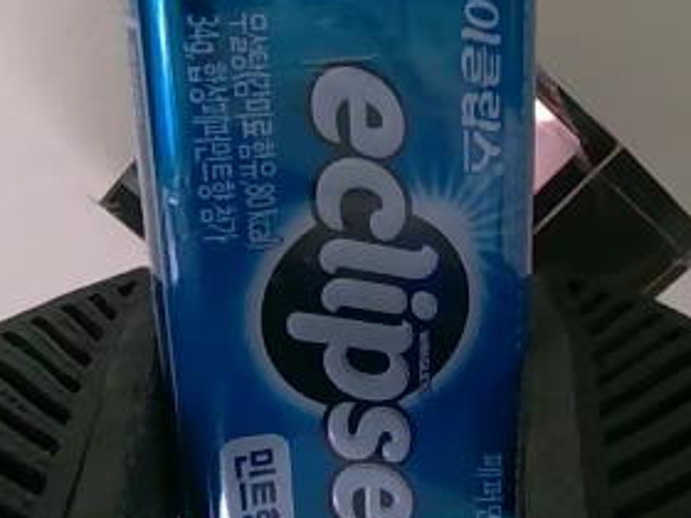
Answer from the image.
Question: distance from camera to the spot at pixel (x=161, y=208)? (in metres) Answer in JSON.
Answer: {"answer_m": 0.093}

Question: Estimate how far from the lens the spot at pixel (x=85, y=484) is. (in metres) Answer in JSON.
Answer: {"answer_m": 0.084}

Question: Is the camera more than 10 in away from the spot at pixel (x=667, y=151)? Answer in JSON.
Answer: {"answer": false}

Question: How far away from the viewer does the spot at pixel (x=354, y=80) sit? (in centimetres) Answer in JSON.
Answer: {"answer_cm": 9.0}

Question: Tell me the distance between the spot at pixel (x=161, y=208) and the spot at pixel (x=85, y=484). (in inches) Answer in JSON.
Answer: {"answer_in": 1.0}

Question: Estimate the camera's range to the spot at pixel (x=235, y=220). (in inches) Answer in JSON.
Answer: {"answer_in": 3.7}

